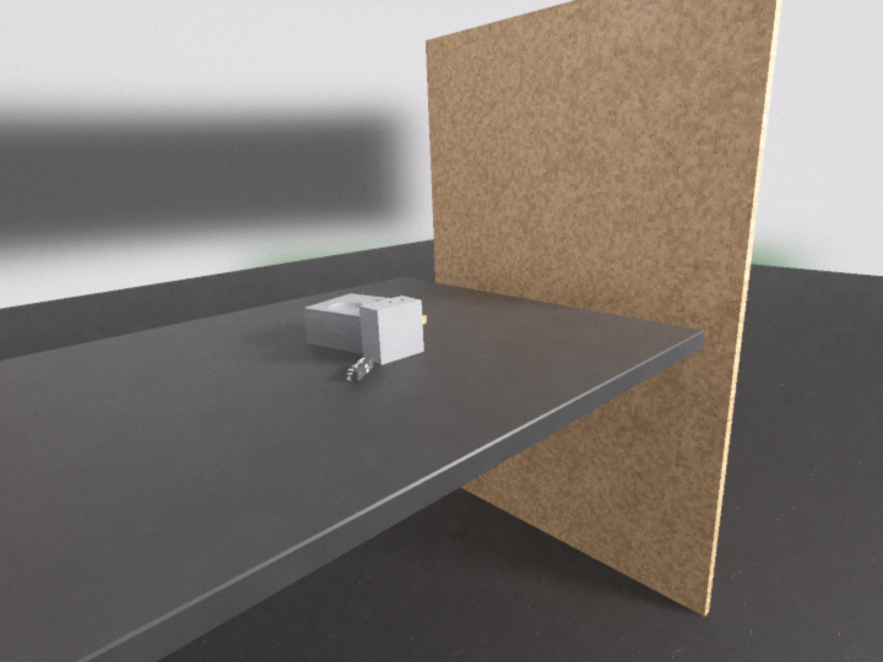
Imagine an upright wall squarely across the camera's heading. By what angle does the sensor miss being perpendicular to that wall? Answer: around 73 degrees
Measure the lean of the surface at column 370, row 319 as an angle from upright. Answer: around 0 degrees
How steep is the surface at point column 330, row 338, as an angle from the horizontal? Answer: around 90 degrees
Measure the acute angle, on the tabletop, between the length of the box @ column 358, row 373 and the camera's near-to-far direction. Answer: around 15 degrees
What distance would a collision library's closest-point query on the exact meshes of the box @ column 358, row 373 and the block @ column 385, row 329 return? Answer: around 0.013 meters
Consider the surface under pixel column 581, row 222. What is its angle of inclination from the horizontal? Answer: around 90 degrees
